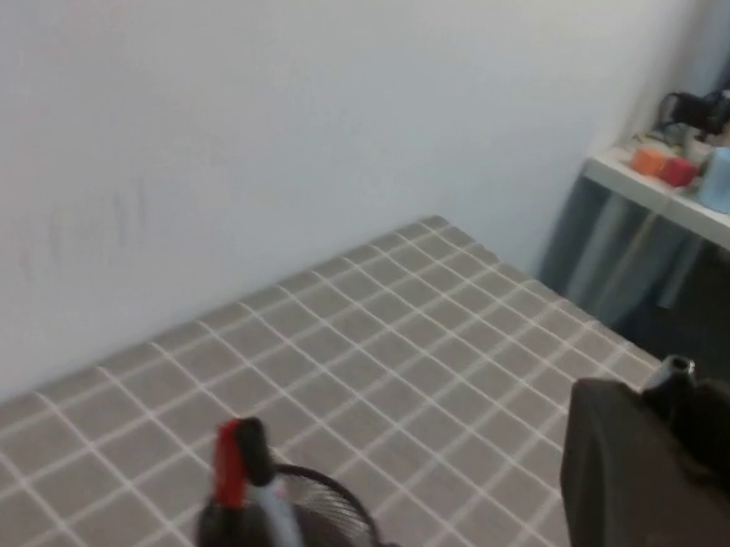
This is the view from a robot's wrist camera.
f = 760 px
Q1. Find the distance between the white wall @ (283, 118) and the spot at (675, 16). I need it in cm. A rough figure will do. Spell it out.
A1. Eighty-four centimetres

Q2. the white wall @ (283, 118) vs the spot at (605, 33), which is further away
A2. The spot at (605, 33)

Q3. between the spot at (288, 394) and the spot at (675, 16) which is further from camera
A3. The spot at (675, 16)

